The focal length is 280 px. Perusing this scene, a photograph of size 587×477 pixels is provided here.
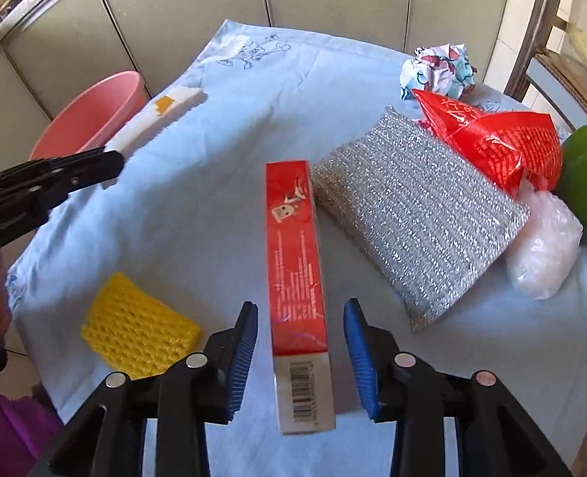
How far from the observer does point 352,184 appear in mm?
165

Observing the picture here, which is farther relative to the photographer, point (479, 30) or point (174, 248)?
point (479, 30)

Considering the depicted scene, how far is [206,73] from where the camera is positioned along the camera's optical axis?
0.264 m

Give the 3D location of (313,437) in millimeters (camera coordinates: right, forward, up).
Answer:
(10, 119, -104)

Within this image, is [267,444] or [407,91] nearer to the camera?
[267,444]

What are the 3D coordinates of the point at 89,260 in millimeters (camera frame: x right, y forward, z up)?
(-166, 183, -19)

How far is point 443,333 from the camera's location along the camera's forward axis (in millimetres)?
134

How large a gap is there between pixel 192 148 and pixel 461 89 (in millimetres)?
233

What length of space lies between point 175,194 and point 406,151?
16.5cm

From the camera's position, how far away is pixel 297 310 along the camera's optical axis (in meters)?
0.114

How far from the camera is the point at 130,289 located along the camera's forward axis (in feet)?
0.493

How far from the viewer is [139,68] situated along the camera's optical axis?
589 millimetres

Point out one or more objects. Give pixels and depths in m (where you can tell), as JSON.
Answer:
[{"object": "red wrapper", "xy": [494, 141], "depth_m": 0.106}, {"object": "long red box", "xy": [297, 273], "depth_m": 0.121}, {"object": "crumpled paper ball", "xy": [437, 71], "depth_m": 0.173}, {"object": "white plastic bag", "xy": [544, 250]}, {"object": "yellow foam net", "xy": [138, 332]}]

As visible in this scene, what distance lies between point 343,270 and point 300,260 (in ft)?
0.147

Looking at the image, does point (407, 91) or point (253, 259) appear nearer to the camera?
point (253, 259)

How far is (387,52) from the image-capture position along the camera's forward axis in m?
0.239

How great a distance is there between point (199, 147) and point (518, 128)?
230 millimetres

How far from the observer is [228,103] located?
24.1 cm
